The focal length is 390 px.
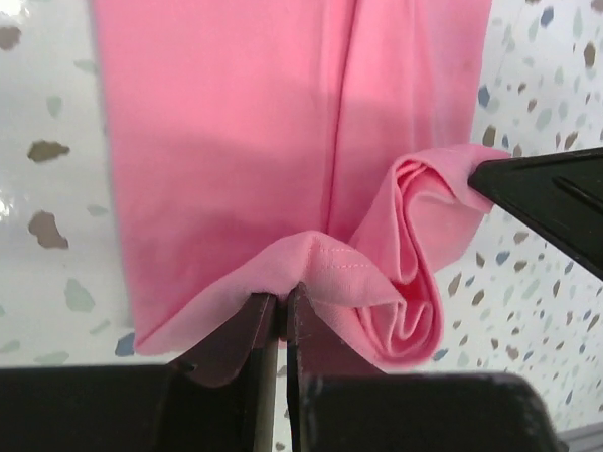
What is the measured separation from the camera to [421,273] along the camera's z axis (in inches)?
7.43

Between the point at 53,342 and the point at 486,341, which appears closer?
the point at 53,342

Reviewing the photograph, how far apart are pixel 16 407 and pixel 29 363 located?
19.7 centimetres

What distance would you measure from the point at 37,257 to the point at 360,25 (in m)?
0.196

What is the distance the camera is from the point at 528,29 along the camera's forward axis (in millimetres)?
281

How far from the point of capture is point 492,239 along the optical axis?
33.1cm

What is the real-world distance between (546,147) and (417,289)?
0.751 feet

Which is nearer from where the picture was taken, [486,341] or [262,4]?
[262,4]

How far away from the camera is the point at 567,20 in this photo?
29.8 centimetres

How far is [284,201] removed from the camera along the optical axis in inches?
8.59

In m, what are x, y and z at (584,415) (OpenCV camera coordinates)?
(0.397, 0.265, 0.542)

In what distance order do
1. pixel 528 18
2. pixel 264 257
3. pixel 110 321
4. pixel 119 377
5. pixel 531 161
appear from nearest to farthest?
pixel 119 377
pixel 264 257
pixel 531 161
pixel 110 321
pixel 528 18

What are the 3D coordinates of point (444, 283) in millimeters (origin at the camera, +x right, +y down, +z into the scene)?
(116, 47, 317)

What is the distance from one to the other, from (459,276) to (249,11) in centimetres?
25.3

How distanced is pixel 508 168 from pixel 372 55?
96mm

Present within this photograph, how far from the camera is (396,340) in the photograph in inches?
7.43

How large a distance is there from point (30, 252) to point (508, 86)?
1.049 ft

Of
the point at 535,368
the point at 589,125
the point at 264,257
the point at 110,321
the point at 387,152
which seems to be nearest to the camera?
the point at 264,257

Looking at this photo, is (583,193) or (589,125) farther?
(589,125)

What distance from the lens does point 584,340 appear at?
1.556 feet

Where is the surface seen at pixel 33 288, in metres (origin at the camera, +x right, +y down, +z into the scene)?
(-0.123, 0.029, 0.179)

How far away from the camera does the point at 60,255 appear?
180 millimetres

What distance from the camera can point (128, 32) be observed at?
16.7 cm
